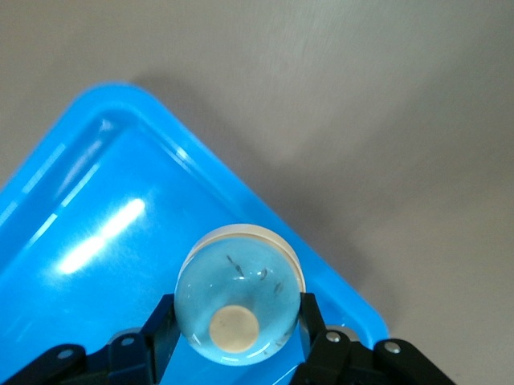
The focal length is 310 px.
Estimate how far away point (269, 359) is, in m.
0.243
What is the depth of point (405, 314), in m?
0.235
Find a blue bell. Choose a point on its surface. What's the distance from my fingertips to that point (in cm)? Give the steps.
Where the fingertips would meet: pixel (238, 306), depth ≈ 16.4 cm
Blue bell: pixel (238, 303), depth ≈ 12.7 cm
Forward = object depth − fingertip depth = 12.7 − 16.4 = -3.7 cm
Right of the fingertips ≈ 0.3 cm
Down from the fingertips ≈ -1.5 cm
Straight-line distance = √(forward² + right² + down²) = √((-3.7)² + 0.3² + (-1.5)²) = 4.0 cm
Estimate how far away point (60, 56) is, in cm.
20.3
